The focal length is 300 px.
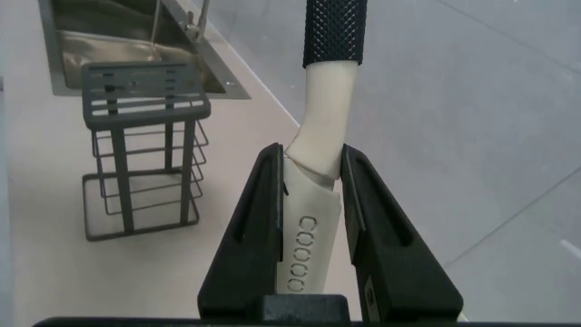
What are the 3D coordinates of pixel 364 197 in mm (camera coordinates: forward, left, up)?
(93, -23, -11)

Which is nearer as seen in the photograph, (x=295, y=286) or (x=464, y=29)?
(x=295, y=286)

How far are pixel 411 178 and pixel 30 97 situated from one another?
2.326ft

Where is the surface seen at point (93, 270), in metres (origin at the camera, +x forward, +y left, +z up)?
(0.364, 0.242, -0.132)

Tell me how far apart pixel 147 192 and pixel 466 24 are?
0.568m

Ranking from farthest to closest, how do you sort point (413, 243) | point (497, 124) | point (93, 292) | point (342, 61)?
point (497, 124)
point (93, 292)
point (342, 61)
point (413, 243)

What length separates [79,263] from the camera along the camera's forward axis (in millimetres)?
363

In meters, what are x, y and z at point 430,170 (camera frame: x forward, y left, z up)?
(0.525, -0.250, -0.013)

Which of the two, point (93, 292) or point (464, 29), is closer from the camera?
point (93, 292)

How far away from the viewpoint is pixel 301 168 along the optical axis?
0.376ft

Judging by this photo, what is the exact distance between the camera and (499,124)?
1.440 feet

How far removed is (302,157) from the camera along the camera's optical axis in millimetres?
114

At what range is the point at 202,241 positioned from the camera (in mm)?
455

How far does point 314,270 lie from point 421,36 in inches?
20.53

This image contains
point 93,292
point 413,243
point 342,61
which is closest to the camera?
point 413,243

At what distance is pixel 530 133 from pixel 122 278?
577 mm

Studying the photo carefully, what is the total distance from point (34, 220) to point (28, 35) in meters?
0.544

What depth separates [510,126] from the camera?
1.405ft

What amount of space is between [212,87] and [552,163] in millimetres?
728

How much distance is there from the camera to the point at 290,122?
0.804m

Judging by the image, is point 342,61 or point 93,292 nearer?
point 342,61

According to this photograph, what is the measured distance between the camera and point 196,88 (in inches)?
14.18

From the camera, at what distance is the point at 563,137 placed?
0.386m
